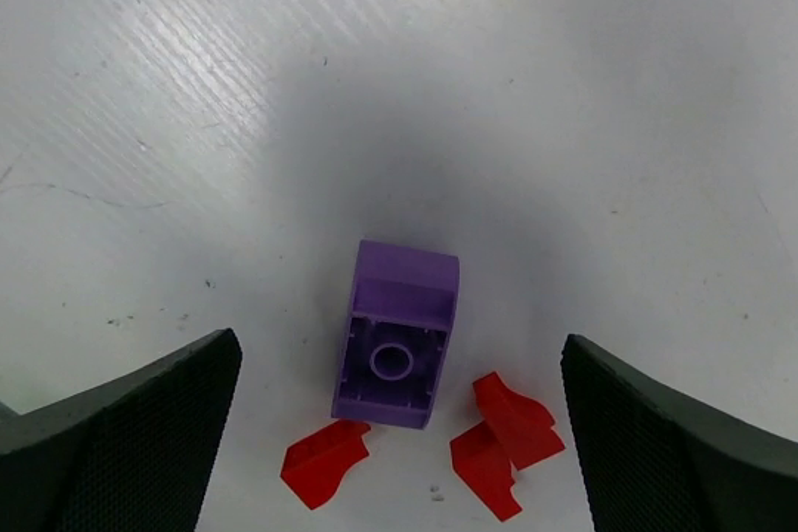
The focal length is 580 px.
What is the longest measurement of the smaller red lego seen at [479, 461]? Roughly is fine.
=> I make the smaller red lego seen at [479, 461] about 4cm.
